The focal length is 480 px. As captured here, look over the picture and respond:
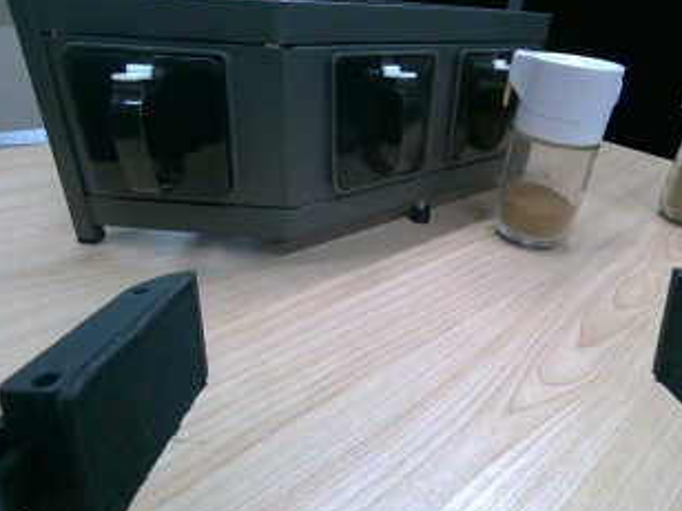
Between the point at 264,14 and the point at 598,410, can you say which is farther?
the point at 264,14

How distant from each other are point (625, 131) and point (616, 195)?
453mm

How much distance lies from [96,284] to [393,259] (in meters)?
0.178

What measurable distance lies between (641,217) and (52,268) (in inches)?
18.66

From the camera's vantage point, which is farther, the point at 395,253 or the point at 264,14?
the point at 395,253

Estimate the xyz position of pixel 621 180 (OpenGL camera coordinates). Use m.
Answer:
(0.324, 0.087, -0.531)

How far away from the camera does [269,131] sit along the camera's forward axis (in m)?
0.283

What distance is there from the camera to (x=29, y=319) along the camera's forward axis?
244 millimetres

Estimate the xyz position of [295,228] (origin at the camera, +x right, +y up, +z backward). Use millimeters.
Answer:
(-28, 17, -311)

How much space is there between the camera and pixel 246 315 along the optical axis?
25.8 centimetres

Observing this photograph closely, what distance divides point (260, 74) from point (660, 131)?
78.6 cm

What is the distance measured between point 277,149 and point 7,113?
5.002 ft

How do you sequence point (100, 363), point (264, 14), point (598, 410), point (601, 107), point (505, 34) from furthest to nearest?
point (505, 34)
point (601, 107)
point (264, 14)
point (598, 410)
point (100, 363)

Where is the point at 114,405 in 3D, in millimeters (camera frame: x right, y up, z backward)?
(-31, -21, -68)

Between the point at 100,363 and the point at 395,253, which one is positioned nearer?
the point at 100,363

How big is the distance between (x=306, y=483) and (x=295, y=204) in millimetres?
177

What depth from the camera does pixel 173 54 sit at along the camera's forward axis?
0.867ft

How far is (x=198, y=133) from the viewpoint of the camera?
0.922 feet

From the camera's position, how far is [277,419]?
195 mm

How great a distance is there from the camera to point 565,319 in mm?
273

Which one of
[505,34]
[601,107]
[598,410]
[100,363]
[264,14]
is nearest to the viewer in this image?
[100,363]

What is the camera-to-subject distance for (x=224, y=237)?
1.114 feet

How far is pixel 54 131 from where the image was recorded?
11.80 inches
